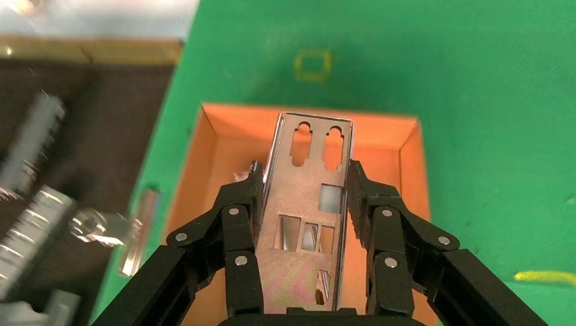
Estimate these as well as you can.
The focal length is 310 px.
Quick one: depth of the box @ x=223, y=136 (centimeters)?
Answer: approximately 29.1 centimetres
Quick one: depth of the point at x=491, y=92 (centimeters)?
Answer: approximately 30.3 centimetres
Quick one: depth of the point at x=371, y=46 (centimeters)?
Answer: approximately 33.7 centimetres
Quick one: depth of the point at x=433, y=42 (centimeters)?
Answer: approximately 33.3 centimetres
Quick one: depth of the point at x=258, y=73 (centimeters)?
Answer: approximately 33.2 centimetres
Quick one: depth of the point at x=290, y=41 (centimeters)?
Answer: approximately 34.6 centimetres
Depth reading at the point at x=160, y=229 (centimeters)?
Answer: approximately 27.1 centimetres
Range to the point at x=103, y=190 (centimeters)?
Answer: approximately 35.7 centimetres
